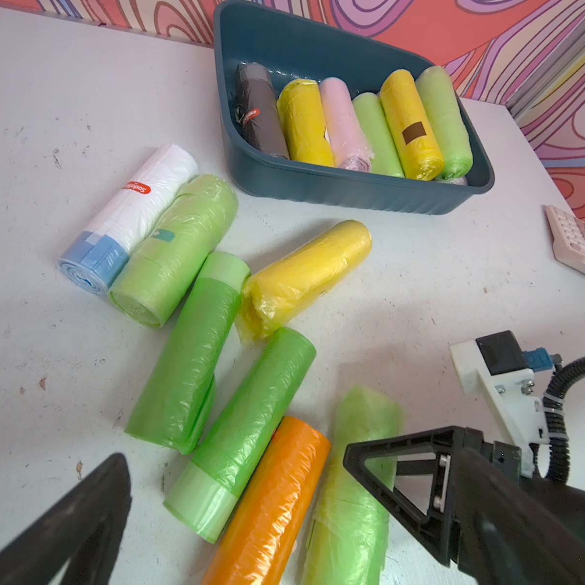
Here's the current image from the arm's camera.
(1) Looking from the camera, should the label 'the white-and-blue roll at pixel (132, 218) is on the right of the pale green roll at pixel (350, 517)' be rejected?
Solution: Yes
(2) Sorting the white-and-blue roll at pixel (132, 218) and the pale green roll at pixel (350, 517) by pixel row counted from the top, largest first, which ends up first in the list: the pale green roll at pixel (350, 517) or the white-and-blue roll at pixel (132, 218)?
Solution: The pale green roll
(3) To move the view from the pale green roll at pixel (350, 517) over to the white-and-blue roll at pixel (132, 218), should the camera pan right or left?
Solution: Left
